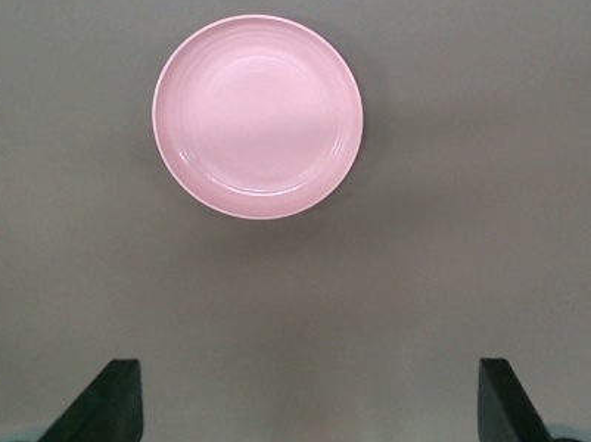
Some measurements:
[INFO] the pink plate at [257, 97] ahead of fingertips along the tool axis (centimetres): 40.1
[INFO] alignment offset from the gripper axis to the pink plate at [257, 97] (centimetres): left 7.9, up 8.3
